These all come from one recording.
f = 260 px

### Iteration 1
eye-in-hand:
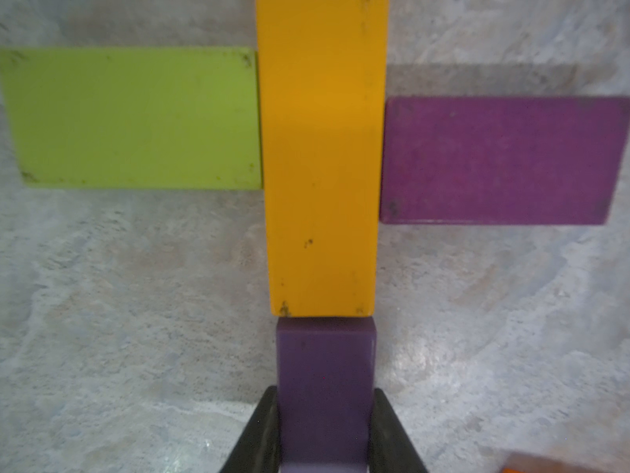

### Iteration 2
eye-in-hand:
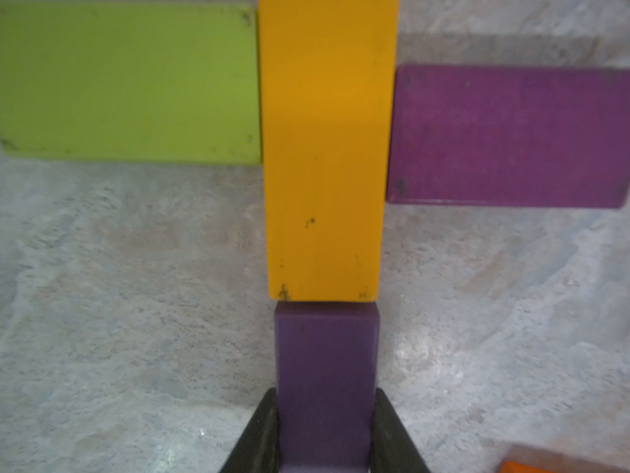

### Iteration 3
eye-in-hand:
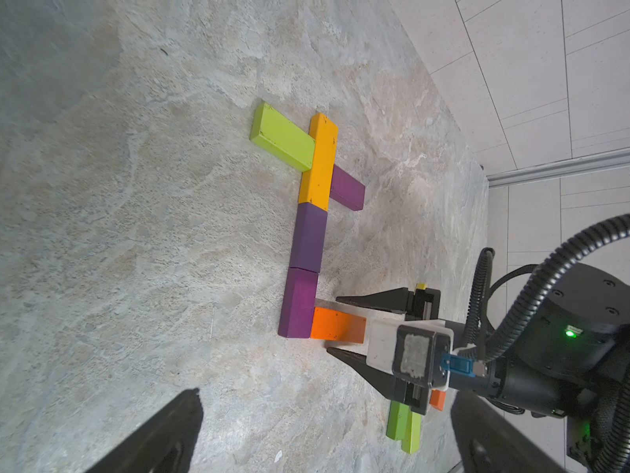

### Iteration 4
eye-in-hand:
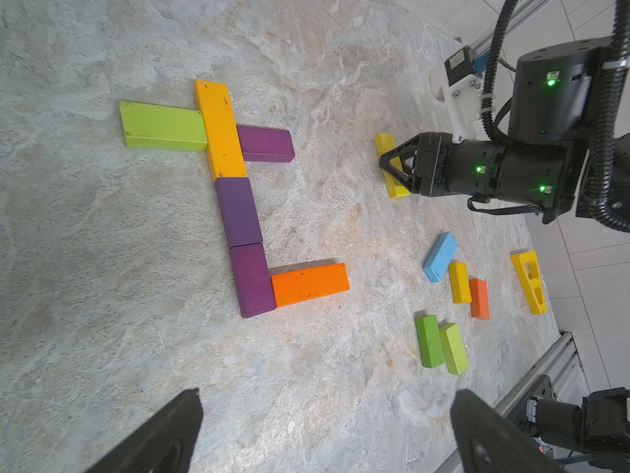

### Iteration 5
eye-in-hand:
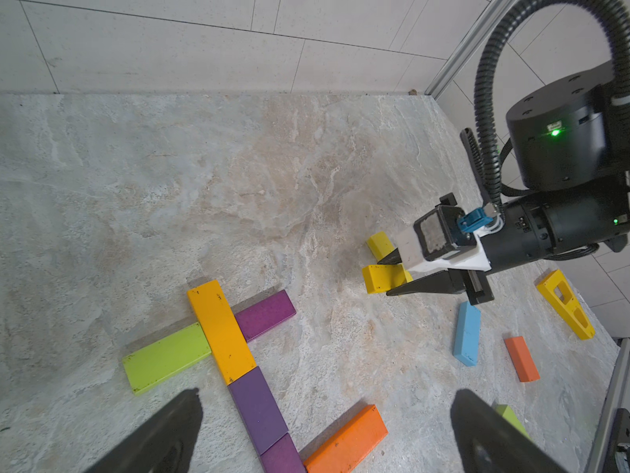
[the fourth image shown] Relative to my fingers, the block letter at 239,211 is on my left.
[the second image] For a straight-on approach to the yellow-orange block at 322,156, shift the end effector 2 millimeters to the left and 78 millimeters up.
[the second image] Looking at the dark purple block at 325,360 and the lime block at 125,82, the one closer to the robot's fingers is the dark purple block.
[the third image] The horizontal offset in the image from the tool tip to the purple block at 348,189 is 22 millimeters to the right.
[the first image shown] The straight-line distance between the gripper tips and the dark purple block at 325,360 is 29 millimeters.
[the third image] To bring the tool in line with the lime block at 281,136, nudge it left.
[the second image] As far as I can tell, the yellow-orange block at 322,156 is 60 millimeters from the camera.
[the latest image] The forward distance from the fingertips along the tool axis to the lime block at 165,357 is 95 millimeters.
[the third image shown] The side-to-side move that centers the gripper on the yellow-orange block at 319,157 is 9 millimeters to the left.
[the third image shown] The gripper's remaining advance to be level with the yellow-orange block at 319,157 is 211 millimeters.
